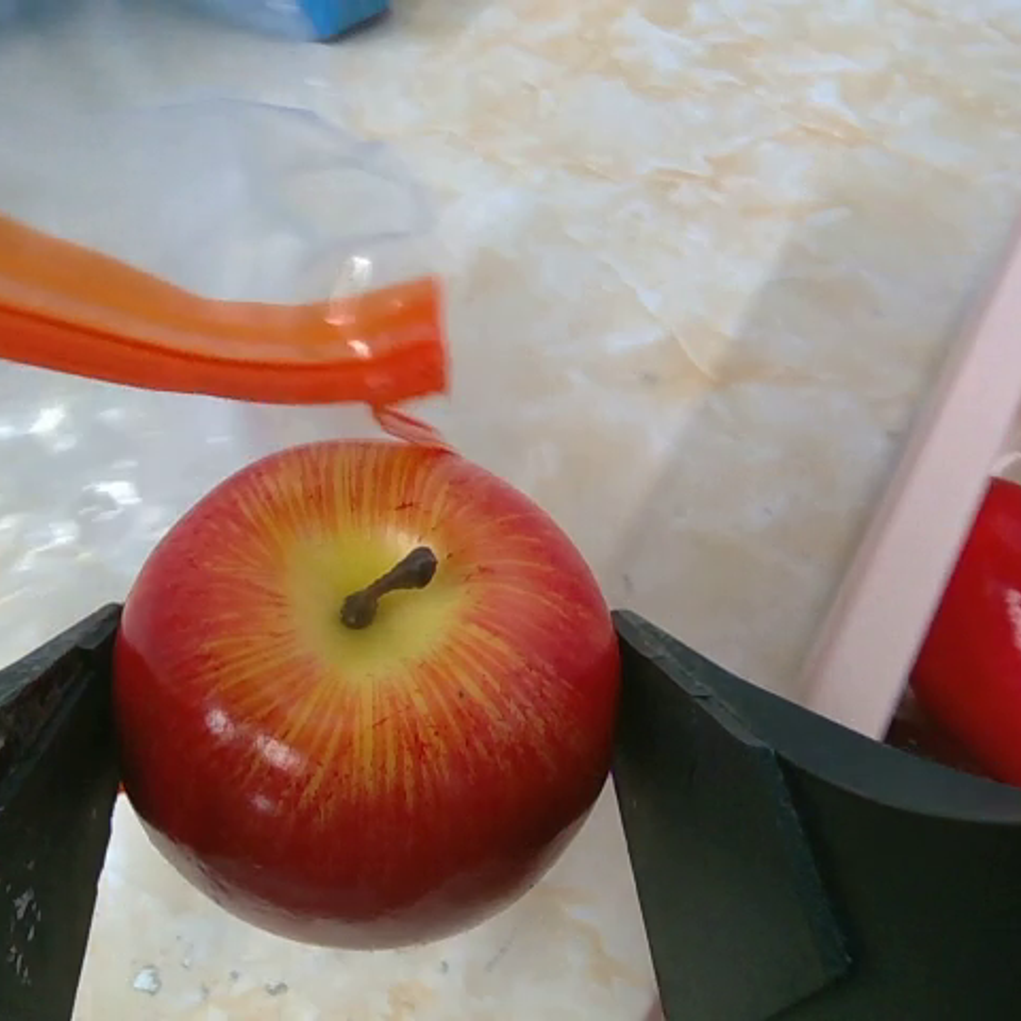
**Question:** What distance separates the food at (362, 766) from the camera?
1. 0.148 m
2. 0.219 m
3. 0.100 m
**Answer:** 3

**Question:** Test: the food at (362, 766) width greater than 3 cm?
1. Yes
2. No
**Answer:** 1

